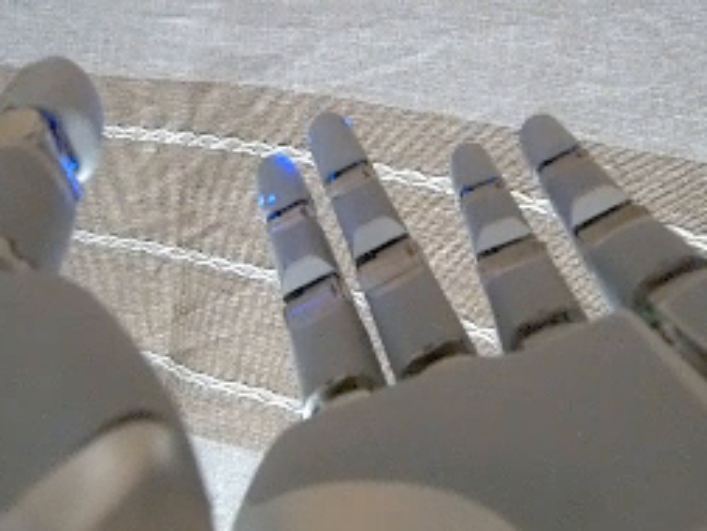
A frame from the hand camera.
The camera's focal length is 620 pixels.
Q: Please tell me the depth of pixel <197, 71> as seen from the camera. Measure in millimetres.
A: 610 mm
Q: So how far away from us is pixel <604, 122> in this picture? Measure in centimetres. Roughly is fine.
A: 48 cm
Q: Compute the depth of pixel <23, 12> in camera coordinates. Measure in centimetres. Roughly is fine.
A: 68 cm
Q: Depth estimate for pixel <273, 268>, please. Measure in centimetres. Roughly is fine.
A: 60 cm
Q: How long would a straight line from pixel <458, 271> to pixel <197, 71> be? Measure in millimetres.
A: 314 mm
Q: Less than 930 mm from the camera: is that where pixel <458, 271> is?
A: Yes
